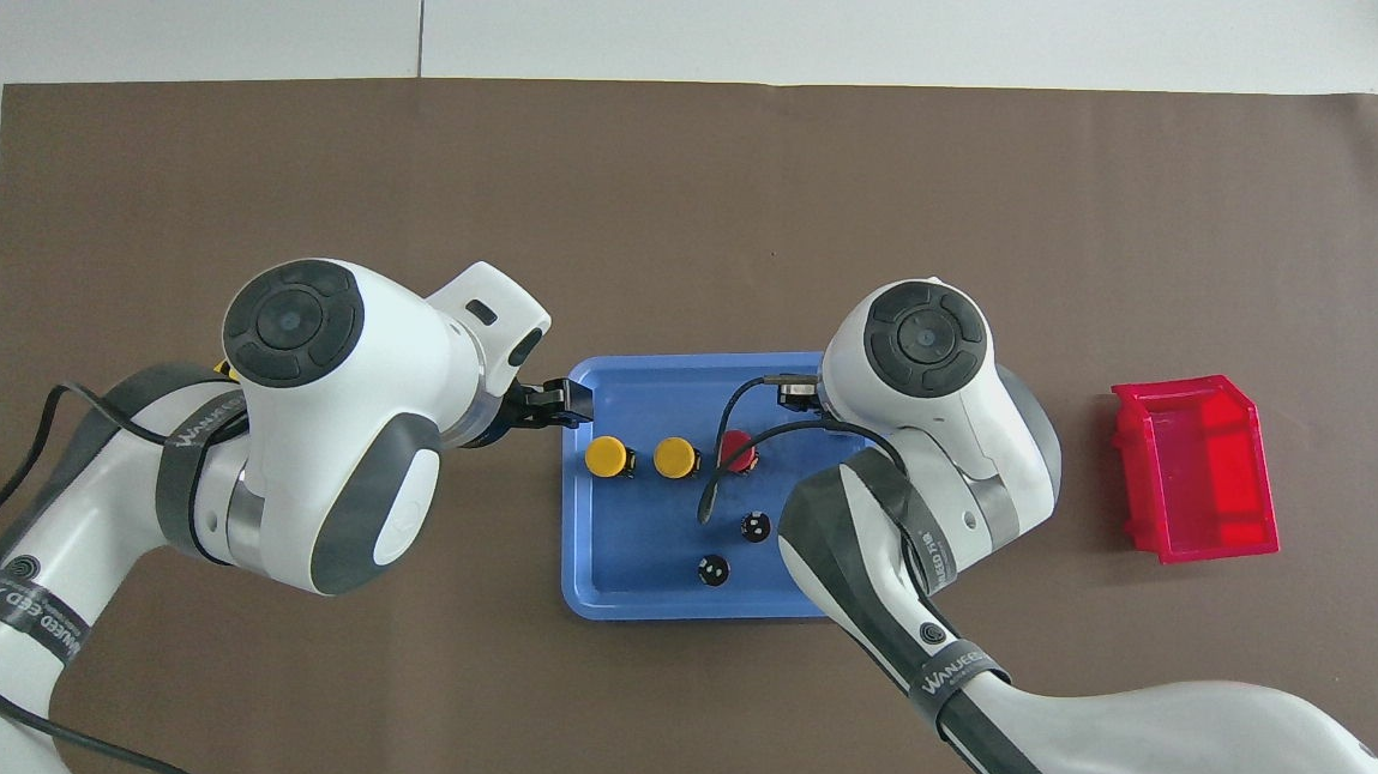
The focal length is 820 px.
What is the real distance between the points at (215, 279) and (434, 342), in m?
0.603
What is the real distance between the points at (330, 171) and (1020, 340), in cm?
76.2
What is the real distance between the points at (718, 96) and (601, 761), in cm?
70.7
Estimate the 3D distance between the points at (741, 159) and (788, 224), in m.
0.088
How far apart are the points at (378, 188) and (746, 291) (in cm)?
41.1
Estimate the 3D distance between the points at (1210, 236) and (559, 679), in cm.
82.9
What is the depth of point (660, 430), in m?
0.853
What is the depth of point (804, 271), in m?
0.877
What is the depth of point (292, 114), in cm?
89.7
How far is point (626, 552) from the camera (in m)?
0.843
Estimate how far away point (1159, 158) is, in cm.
88.8
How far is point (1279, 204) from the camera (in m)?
0.885
